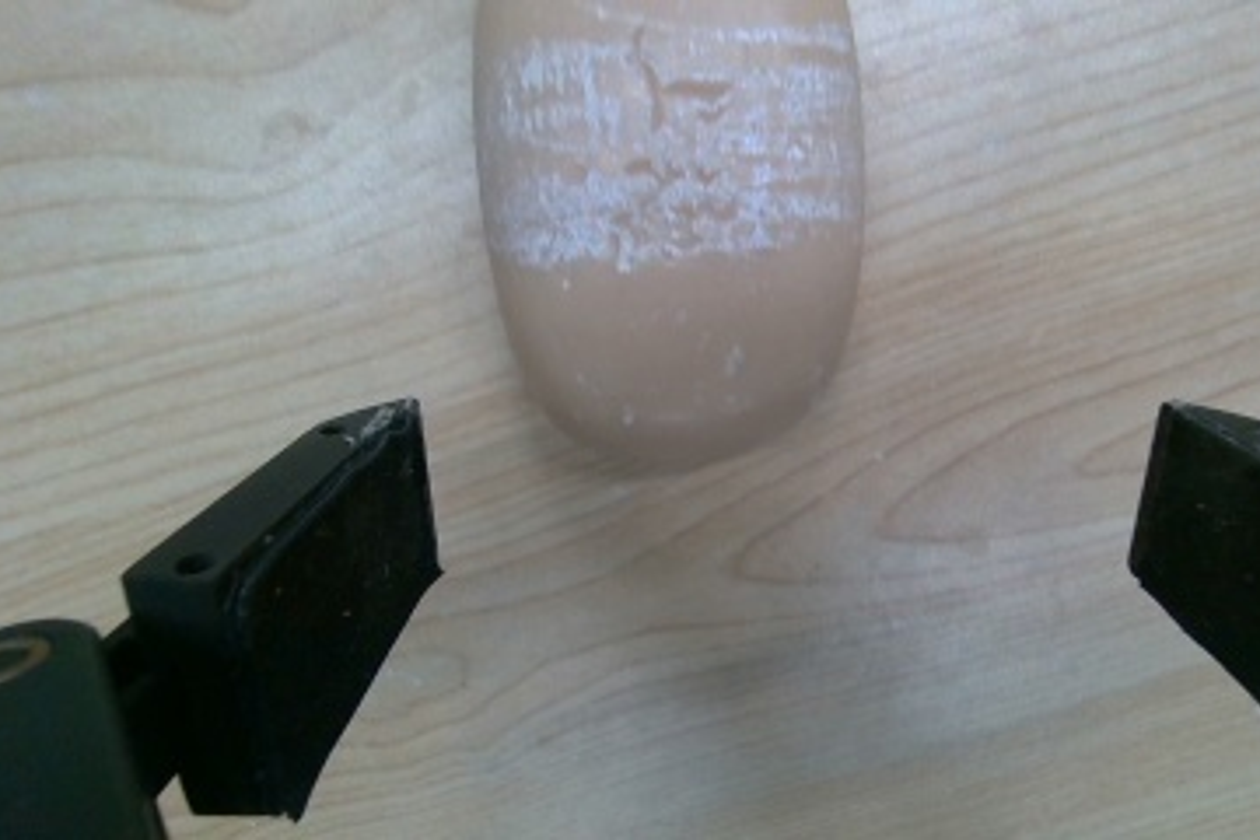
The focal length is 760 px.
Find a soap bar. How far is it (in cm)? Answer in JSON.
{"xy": [670, 124], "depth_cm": 10.2}
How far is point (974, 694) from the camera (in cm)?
14.8
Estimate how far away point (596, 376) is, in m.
0.110
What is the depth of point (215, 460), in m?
0.135
